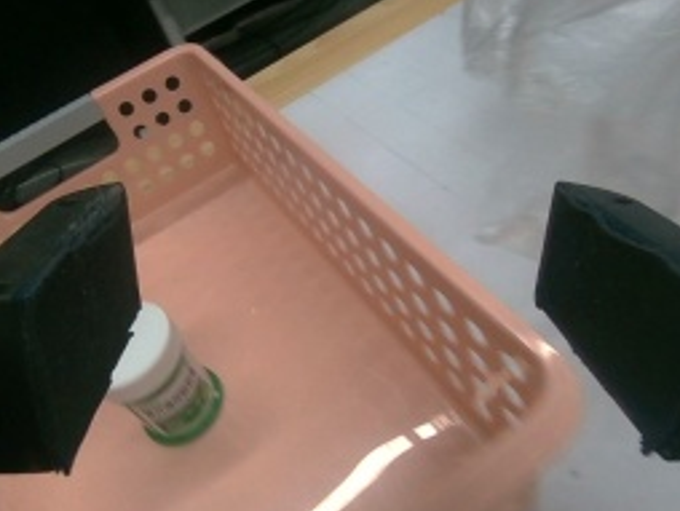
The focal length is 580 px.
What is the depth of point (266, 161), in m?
0.303
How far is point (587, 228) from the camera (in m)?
0.093
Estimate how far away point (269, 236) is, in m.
0.324
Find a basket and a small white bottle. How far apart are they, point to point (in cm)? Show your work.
Basket: at (381, 445), depth ≈ 22.6 cm
Small white bottle: at (167, 389), depth ≈ 22.9 cm
Offset in the image plane ≈ 8.7 cm
Depth offset = 22.9 - 22.6 = 0.3 cm
Straight-line distance = sqrt(offset in the image plane^2 + depth offset^2) = sqrt(8.7^2 + 0.3^2) = 8.7 cm
